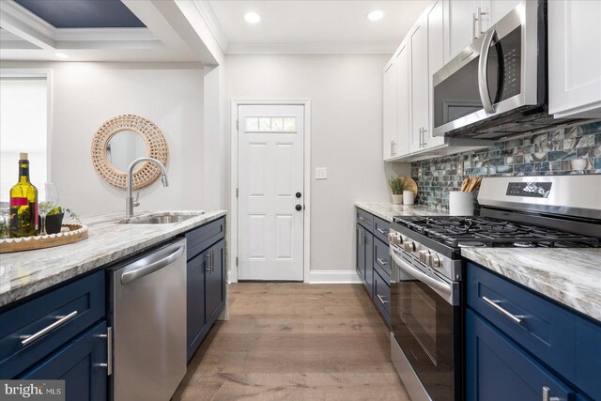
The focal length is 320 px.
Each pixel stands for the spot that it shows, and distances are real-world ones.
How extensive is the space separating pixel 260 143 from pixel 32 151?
262cm

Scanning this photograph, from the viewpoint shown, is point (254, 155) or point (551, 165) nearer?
point (551, 165)

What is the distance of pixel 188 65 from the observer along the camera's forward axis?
3.65 meters

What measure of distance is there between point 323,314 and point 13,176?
378cm

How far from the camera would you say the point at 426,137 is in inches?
91.8

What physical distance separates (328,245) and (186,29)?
2485 mm

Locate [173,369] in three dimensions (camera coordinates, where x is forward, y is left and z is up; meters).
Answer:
(1.54, 0.61, -0.81)

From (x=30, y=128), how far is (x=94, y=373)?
386cm

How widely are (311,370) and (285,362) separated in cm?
17

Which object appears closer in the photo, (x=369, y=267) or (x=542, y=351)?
(x=542, y=351)

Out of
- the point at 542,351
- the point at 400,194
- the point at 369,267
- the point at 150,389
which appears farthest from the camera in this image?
the point at 400,194

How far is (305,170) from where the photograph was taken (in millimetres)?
3623

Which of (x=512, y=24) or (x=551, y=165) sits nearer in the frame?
(x=512, y=24)

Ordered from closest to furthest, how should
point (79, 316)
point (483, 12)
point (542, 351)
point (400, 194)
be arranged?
point (542, 351)
point (79, 316)
point (483, 12)
point (400, 194)

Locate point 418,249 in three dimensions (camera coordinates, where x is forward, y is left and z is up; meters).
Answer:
(1.45, -0.53, -0.22)

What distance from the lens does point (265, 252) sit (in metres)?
3.65

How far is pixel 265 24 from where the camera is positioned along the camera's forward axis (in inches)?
122

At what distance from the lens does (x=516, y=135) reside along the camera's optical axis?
184 cm

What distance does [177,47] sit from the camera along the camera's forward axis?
3227 mm

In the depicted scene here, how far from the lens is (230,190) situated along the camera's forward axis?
3.62m

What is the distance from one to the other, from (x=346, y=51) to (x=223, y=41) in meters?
1.33

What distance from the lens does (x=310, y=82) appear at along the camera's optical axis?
3615 millimetres

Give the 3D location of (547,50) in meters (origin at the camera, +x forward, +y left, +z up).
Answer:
(1.22, -0.94, 0.57)
